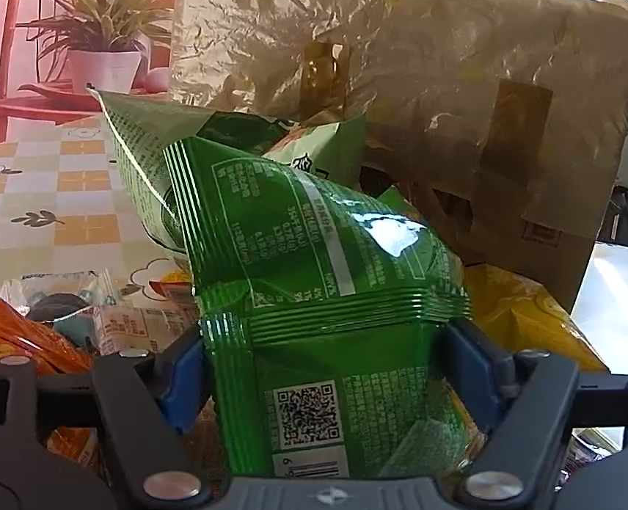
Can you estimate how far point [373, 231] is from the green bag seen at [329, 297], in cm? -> 2
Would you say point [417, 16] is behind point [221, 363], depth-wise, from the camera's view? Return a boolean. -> true
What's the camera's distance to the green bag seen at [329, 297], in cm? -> 12
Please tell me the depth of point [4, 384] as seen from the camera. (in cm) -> 8
